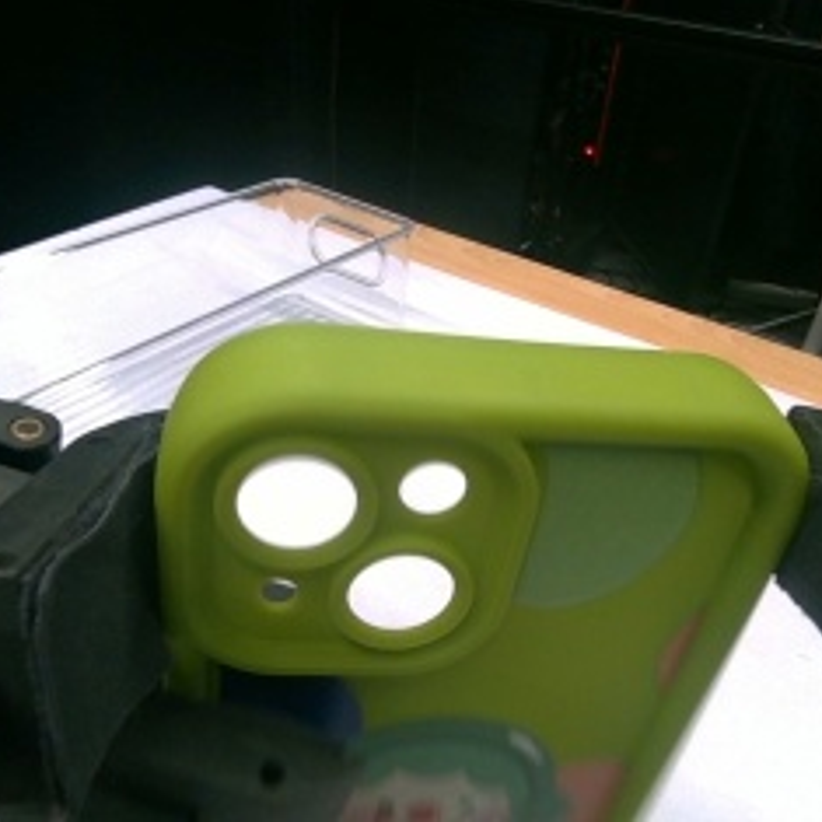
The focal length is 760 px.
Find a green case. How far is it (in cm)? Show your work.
Location: (477, 522)
Edges: (162, 557), (751, 604)
Size in the image = sqrt((751 - 162)^2 + (604 - 557)^2) = 591 px
True size ≈ 6.6 cm
Distance = focal length * true size / size in the image = 760 * 6.6 / 591 = 8.5 cm
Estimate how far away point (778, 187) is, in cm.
176.5
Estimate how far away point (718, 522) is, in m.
0.084
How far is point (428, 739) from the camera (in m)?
0.111
